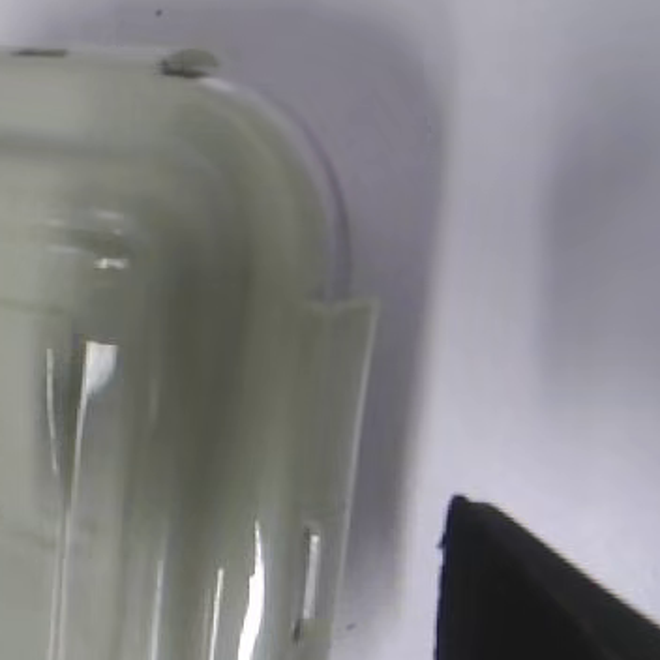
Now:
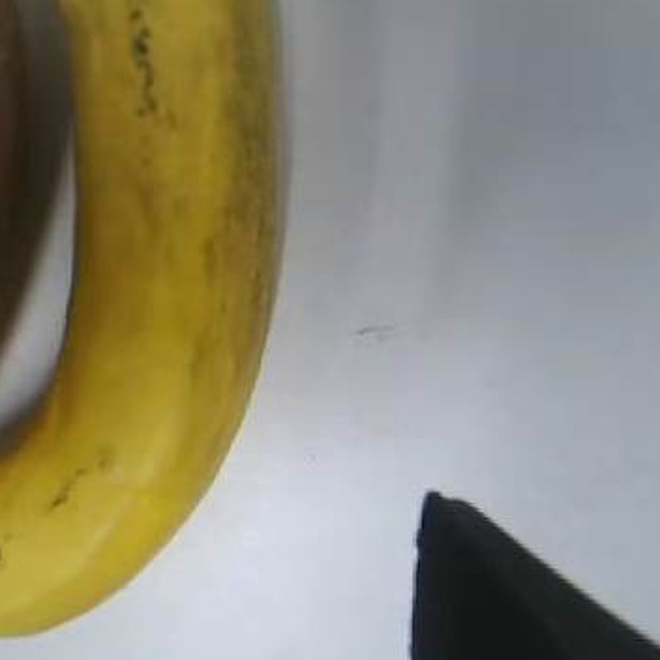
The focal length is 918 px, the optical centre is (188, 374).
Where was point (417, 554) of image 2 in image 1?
on the gripper
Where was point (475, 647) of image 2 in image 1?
on the gripper
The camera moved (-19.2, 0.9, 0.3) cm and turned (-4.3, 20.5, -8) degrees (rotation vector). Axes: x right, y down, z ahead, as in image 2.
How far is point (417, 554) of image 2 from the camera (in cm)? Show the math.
In image 1: it moves with the camera, so can't triangulate
Depth by eye ≈ 10.1 cm
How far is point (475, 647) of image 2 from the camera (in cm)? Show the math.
In image 1: it moves with the camera, so can't triangulate
Depth by eye ≈ 8.7 cm
